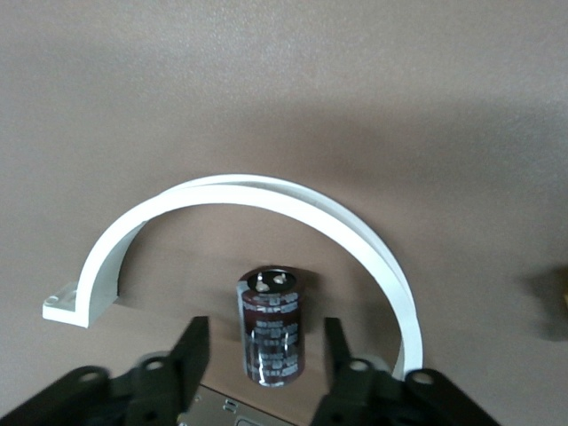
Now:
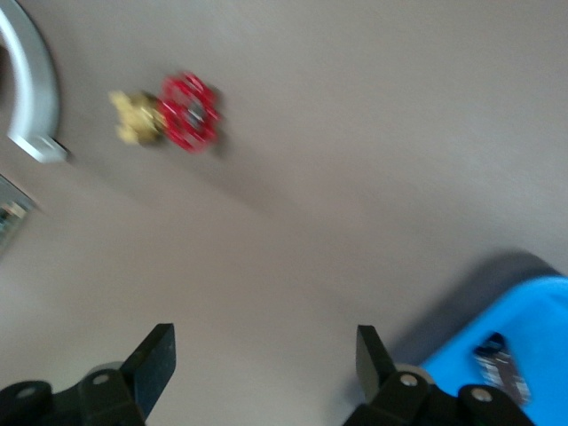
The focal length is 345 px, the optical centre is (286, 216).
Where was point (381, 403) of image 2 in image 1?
on the gripper
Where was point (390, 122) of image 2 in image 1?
out of view
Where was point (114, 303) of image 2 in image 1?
out of view
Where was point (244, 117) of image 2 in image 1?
out of view
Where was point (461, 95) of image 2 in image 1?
out of view
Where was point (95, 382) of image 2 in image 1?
on the gripper
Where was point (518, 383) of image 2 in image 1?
out of view
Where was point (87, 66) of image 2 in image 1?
[476, 256]
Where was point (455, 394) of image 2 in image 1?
on the gripper
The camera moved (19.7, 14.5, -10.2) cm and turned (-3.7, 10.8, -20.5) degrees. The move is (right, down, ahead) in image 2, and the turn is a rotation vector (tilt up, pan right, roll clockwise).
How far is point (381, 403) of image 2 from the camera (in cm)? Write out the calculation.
In image 1: it moves with the camera, so can't triangulate
Depth by eye ≈ 9.3 cm
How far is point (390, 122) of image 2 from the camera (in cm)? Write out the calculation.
In image 1: out of view, so can't triangulate
Depth by eye ≈ 25.2 cm
